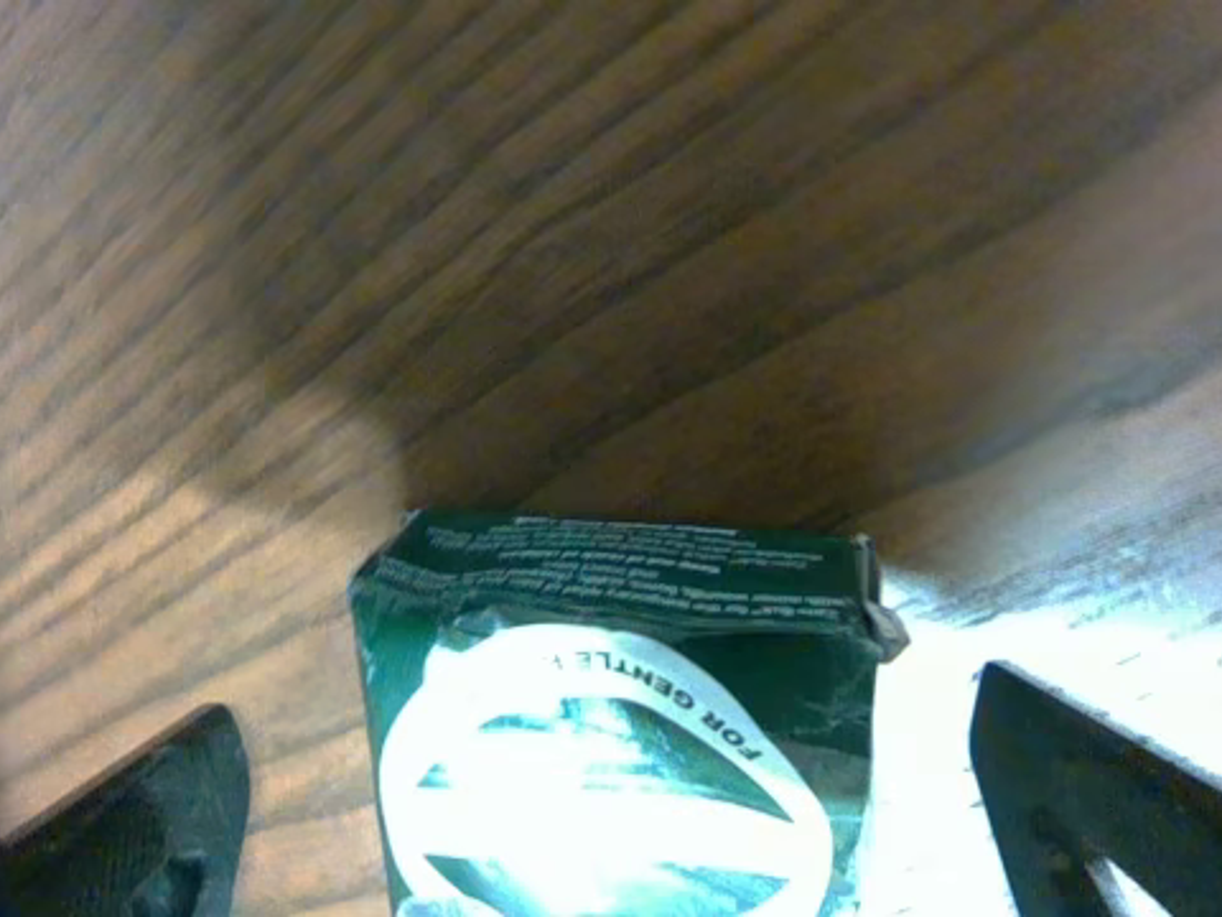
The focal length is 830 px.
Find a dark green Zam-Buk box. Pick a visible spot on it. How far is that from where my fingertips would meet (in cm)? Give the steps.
Where the fingertips would meet: at (581, 758), depth ~ 9.5 cm
Dark green Zam-Buk box: at (622, 666), depth ~ 8.2 cm
Ahead = object depth - fingertip depth = 8.2 - 9.5 = -1.3 cm
Right of the fingertips ~ 0.4 cm
Down from the fingertips ~ -1.4 cm
Total distance = sqrt(ahead**2 + right**2 + down**2) = sqrt((-1.3)**2 + 0.4**2 + (-1.4)**2) = 2.0 cm
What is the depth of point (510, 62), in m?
0.100
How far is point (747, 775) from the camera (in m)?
0.081
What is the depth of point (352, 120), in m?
0.107
